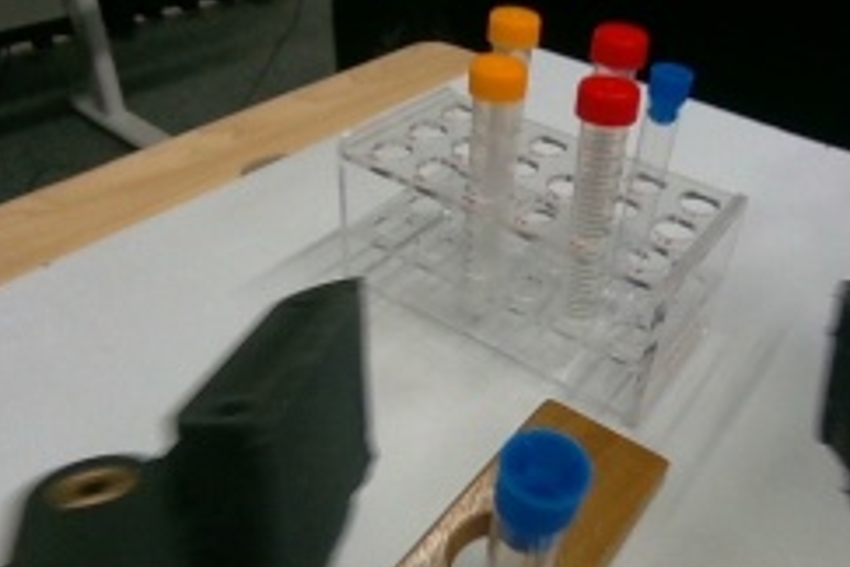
Determine the physical width of the blue cap seen at <547, 470>. Report lengths in mm. Reply in plain English. Answer: That'd be about 16 mm.
The red cap seen at <606, 99> from the blue cap seen at <547, 470>, distance, in mm? Reply in plain English. Answer: About 151 mm.
Which of the blue cap seen at <547, 470> and the red cap seen at <606, 99> is at the front, depth-wise? Reply in plain English. Answer: Should be the blue cap.
